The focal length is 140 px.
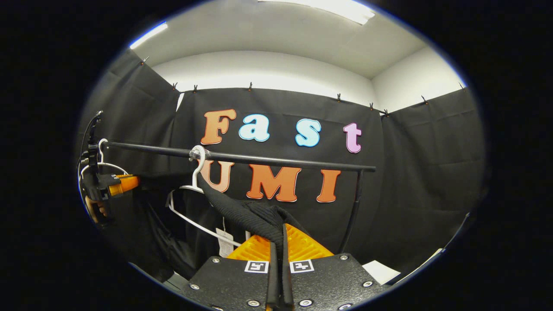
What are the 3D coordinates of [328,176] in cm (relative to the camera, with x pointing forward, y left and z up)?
(103.7, -39.8, -15.8)

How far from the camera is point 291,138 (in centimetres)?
104.8

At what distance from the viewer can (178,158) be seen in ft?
3.301

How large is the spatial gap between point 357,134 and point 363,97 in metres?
1.603

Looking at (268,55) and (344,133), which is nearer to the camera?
(344,133)

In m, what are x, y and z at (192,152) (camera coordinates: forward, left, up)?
(0.254, 0.181, 0.016)

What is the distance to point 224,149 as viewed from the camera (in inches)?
40.11

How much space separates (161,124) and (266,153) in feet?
3.363

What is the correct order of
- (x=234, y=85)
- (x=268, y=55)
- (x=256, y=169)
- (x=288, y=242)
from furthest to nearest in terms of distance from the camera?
(x=268, y=55) > (x=234, y=85) > (x=256, y=169) > (x=288, y=242)

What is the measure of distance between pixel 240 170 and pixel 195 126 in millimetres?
623

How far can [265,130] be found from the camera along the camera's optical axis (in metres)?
1.049

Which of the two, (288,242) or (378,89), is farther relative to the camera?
(378,89)

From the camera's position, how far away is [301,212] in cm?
100.1

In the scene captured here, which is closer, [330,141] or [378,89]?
[330,141]

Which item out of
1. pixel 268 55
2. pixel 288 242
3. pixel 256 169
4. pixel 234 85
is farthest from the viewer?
pixel 268 55

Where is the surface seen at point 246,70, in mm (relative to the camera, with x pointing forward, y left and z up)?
(1739, 502, 1606)

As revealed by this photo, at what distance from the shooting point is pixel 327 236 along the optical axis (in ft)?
3.278

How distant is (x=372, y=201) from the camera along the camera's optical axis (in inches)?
40.79

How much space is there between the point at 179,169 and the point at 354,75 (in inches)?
132.71

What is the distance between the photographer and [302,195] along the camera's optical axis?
101.3cm

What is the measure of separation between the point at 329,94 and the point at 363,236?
5.527 feet

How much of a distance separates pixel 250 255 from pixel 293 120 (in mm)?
1098

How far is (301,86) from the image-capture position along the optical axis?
1839 millimetres
